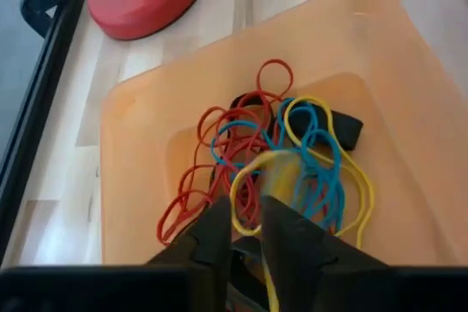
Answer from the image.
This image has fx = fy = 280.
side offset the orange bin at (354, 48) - right by 93 mm
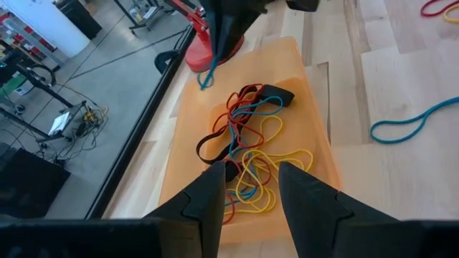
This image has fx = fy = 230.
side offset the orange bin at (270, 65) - right by 54 mm
